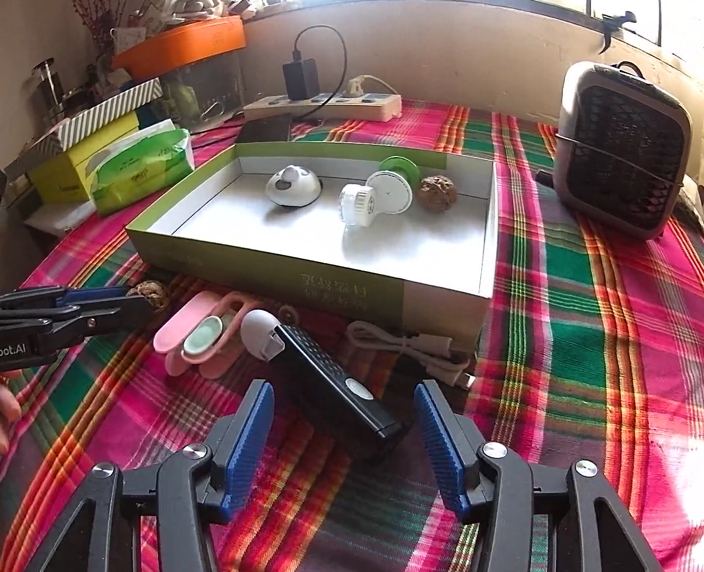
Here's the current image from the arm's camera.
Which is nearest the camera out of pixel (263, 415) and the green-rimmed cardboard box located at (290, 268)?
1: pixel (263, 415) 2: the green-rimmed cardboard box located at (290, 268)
1

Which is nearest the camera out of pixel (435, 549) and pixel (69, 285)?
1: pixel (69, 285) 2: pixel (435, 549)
2

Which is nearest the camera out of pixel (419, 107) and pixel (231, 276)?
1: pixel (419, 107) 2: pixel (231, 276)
2

